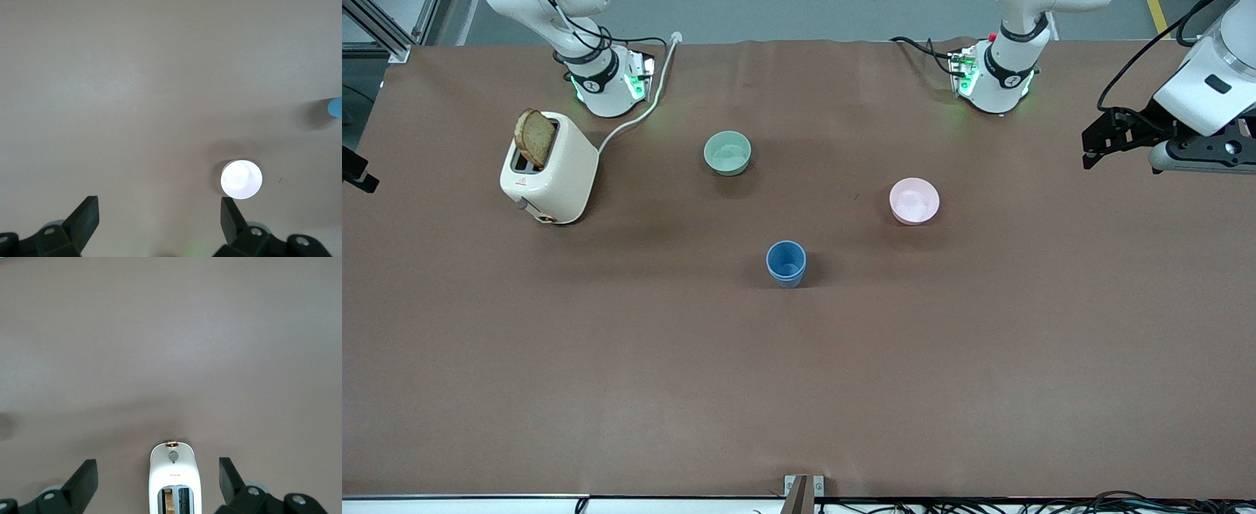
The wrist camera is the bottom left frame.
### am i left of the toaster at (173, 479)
Yes.

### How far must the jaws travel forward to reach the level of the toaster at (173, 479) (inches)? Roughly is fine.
13

